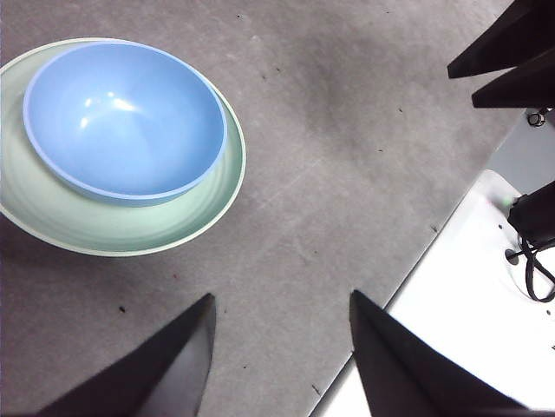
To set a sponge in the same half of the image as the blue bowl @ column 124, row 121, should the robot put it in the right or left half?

left

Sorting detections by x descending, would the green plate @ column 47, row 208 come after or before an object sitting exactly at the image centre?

after

